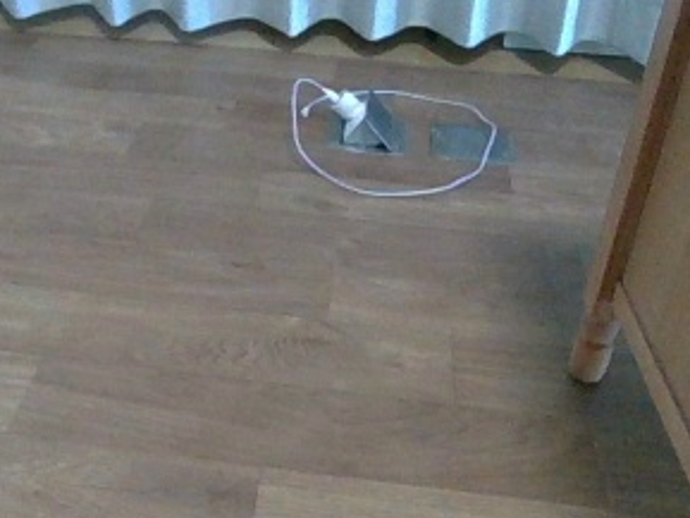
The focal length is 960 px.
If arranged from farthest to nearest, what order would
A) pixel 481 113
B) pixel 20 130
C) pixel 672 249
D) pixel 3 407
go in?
pixel 481 113
pixel 20 130
pixel 3 407
pixel 672 249

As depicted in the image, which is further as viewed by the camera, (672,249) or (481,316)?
(481,316)

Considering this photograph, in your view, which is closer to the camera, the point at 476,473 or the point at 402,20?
the point at 476,473

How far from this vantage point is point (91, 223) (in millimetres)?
1207

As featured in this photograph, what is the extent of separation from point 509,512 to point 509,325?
292mm

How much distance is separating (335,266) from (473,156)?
39.7 cm

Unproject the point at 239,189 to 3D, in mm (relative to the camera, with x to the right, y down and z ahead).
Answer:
(-148, -96, 1323)

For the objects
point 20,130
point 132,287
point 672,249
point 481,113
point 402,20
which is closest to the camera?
point 672,249

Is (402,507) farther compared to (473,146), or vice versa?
(473,146)

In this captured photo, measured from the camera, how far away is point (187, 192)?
1303 mm

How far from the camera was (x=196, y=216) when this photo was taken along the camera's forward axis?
1.248 m

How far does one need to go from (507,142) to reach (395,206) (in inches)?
11.70

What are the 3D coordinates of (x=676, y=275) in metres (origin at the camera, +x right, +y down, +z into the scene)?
(0.266, 0.014, 0.798)

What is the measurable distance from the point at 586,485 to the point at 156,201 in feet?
2.197

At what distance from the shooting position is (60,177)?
4.282ft

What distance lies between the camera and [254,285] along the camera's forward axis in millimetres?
1124

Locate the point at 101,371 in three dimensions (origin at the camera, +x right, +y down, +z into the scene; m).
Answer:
(-0.252, 0.116, 0.965)

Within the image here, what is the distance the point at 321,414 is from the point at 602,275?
0.306m

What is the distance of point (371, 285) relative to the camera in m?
1.147

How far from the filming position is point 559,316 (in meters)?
1.129

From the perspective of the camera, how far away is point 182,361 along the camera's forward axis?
3.245 ft

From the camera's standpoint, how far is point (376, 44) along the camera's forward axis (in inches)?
72.58

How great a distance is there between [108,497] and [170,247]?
0.425 meters
